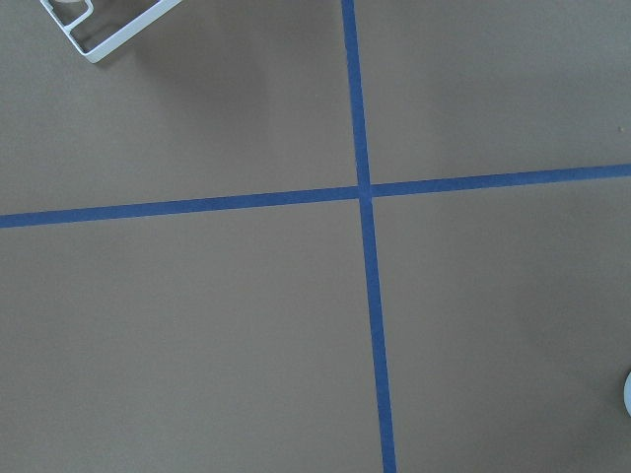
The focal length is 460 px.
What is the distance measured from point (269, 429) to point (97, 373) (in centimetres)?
13.8

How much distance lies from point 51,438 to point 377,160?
0.328 meters

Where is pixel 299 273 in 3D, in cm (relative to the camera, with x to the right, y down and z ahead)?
(-1.3, 2.7, 35.3)

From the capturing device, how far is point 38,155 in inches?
14.05

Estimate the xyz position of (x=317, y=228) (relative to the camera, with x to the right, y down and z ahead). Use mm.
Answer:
(1, -8, 355)

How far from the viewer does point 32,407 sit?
349 mm

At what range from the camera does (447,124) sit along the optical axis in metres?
0.359

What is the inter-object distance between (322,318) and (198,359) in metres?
0.100

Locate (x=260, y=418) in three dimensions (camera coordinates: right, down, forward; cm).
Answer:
(-4.2, 13.6, 34.9)

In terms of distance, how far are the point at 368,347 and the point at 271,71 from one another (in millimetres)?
228

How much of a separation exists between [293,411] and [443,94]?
0.272 metres

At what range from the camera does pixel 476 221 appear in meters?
0.356

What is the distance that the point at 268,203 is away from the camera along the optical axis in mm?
356

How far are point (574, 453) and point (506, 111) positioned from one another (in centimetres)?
26.9

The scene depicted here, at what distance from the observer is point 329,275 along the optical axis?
354 millimetres

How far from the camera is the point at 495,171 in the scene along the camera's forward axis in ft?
1.173

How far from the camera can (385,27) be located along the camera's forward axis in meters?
0.362

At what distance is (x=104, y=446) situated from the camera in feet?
1.140
